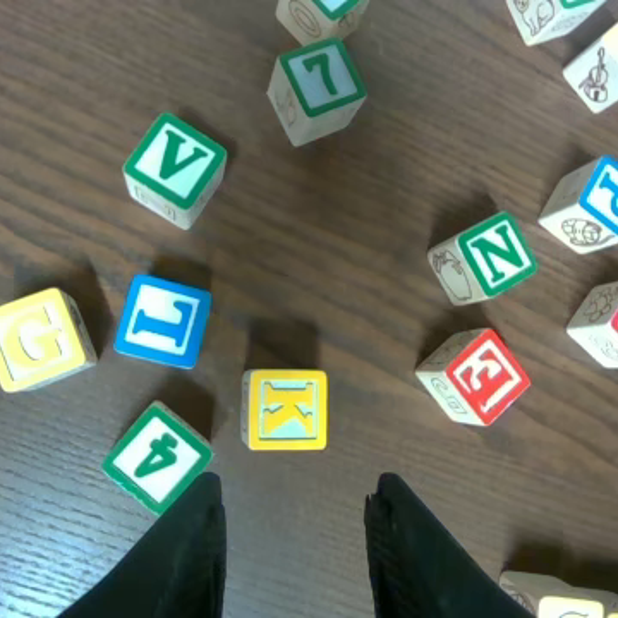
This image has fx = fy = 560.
As seen from the camera, a string stretched from the gripper to the blue block near <163, 318> would run in which direction, right or left?
Answer: left
If air were blown at the blue block near <163, 318> from the photo's middle outward, which way would the blue block near <163, 318> be pushed, right or left?
Answer: left
